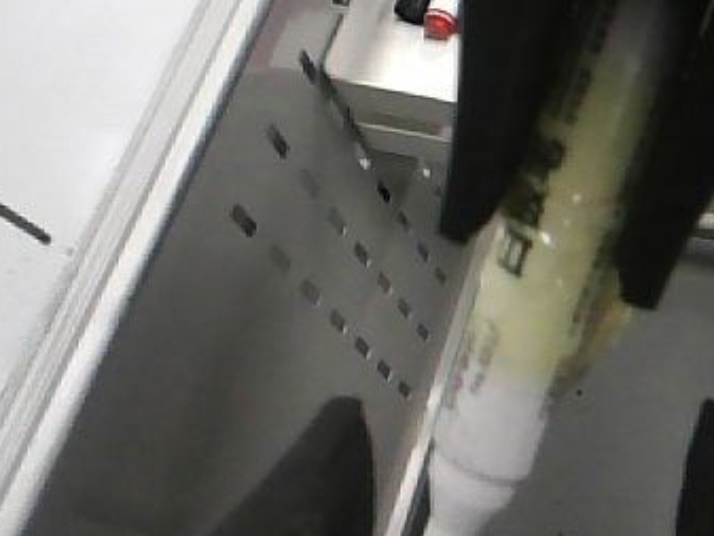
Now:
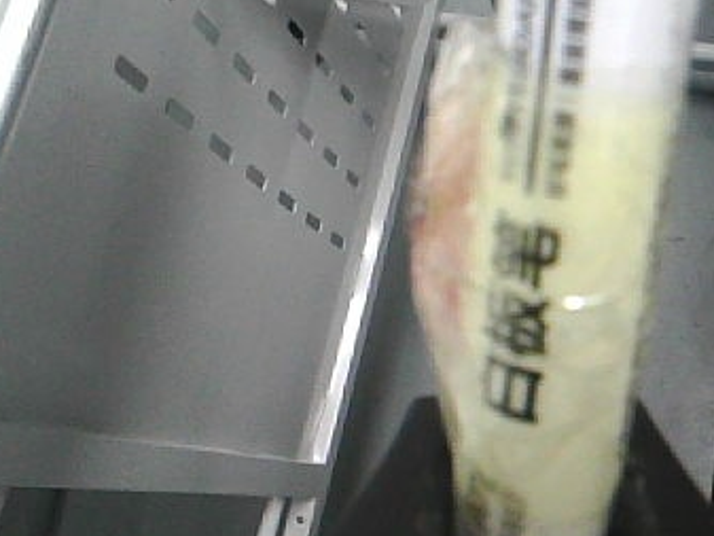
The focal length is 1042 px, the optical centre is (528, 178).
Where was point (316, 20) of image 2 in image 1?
[402, 184]
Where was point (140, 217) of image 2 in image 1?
[237, 348]
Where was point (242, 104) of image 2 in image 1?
[332, 253]
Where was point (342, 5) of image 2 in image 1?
[426, 172]
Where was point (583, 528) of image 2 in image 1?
moved
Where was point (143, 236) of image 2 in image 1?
[237, 366]
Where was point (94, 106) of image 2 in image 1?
[211, 246]
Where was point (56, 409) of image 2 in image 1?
[149, 520]
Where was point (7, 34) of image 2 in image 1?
[164, 177]
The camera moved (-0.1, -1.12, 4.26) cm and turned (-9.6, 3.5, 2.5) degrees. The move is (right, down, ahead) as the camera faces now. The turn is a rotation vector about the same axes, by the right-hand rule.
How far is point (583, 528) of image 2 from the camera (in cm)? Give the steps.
Match in image 1: it moved, so can't triangulate
Depth ≈ 10.0 cm
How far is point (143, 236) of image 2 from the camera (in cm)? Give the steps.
Match in image 1: (237, 366)
Lens distortion: small
Without the rotation = (237, 366) rotated by (9.6, -3.5, -2.5) degrees = (177, 205)
Parallax in x = 177 - 143 = 34 px
Pixels from centre = 177 - 528 = -351 px
Depth = (focal length × move right - pixels from centre × move ahead) / parallax = (1042 × (-0.1) - (-351) × 4.26) / 34 = (-104.2 - (-1495.26)) / 34 = 1391.06 / 34 = 40.9 cm
